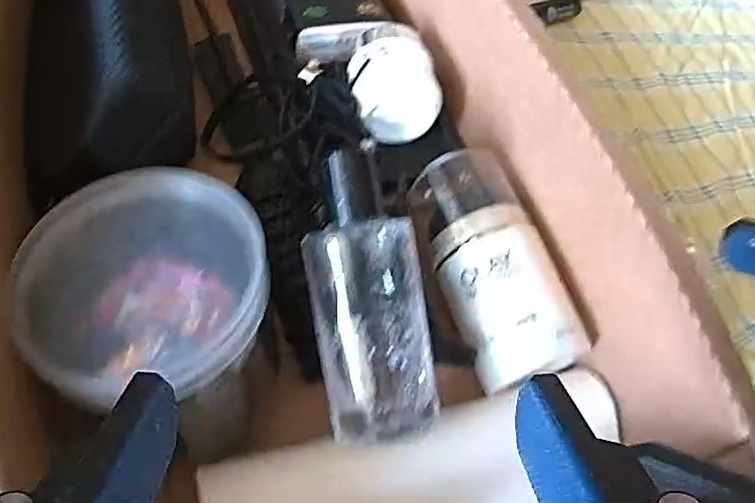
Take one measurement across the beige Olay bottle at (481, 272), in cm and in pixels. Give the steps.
True size: about 4.5 cm
Edges: (441, 291), (544, 243)
Apparent size = sqrt((544 - 441)^2 + (291 - 243)^2) = 114 px
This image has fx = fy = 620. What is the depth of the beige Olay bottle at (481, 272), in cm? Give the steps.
Distance from the camera = focal length * true size / apparent size = 620 * 4.5 / 114 = 24.5 cm
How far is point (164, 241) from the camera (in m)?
0.189
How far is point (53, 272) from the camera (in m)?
0.178
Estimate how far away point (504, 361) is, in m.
0.220
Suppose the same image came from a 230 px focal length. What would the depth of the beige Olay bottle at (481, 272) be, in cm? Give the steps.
Distance from the camera = focal length * true size / apparent size = 230 * 4.5 / 114 = 9.1 cm
